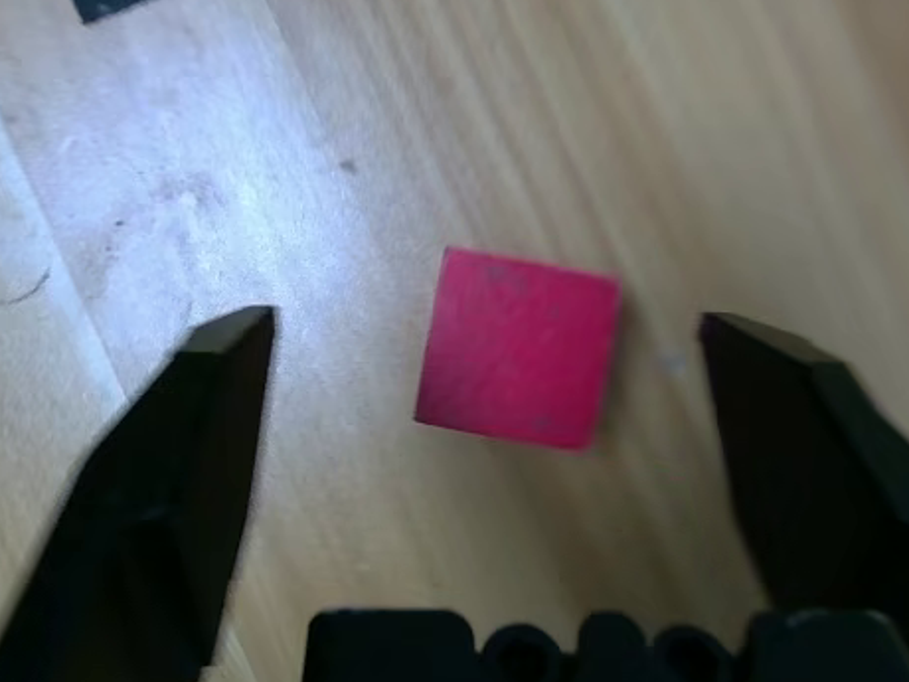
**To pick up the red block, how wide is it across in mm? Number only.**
41

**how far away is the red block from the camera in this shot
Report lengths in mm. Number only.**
177

